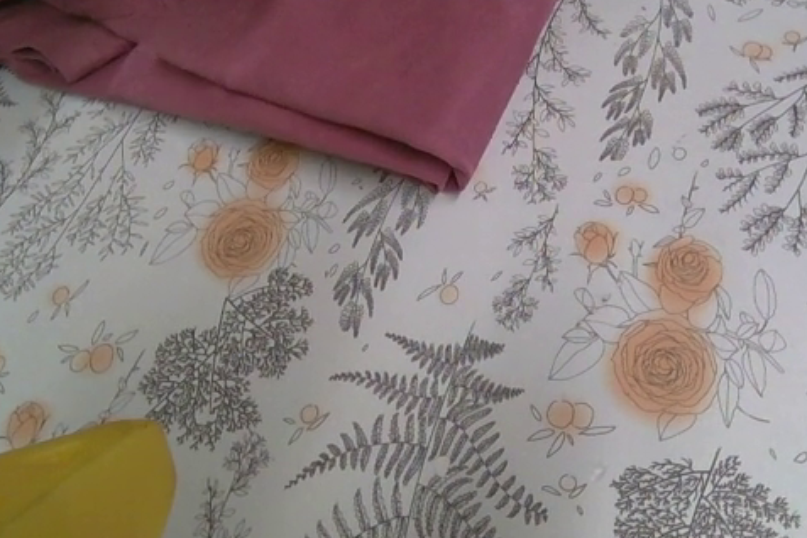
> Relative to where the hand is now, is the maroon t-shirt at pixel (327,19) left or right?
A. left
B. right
A
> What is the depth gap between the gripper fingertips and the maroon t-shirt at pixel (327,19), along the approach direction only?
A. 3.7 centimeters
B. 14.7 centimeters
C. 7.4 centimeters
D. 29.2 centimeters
D
